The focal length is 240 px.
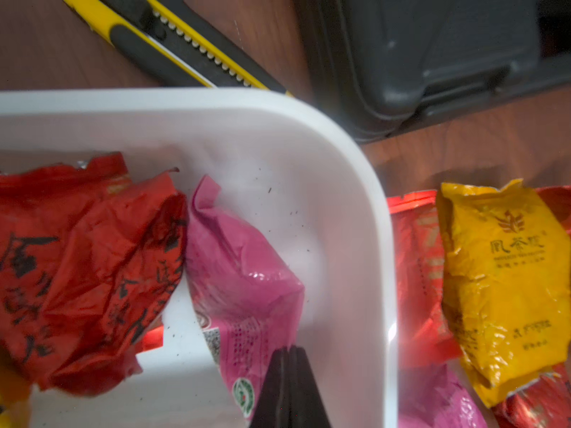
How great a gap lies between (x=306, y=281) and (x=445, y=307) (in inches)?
3.11

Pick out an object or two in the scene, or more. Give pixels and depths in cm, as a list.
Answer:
- white storage box [379, 229]: 8.5 cm
- pink tea bag [246, 266]: 10.2 cm

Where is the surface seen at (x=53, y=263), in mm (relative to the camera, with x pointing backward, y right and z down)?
(-92, -88, 18)

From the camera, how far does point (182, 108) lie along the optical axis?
7.9 centimetres

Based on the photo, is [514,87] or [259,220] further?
[259,220]

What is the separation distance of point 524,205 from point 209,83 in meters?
0.179

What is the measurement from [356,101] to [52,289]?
12.7 centimetres

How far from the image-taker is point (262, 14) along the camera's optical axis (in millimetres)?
134

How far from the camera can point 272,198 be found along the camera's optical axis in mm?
140

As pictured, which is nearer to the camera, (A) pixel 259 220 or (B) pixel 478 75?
(B) pixel 478 75

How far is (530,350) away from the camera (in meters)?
0.120

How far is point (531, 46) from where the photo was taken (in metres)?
0.083

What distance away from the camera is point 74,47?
0.420 ft

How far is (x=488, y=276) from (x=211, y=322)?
14.3cm

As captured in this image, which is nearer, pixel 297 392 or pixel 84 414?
pixel 297 392

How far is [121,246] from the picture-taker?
0.099 meters

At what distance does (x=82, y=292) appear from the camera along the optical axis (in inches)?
3.66

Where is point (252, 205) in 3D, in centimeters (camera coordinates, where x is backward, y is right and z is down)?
(-14.0, -1.9, -0.4)
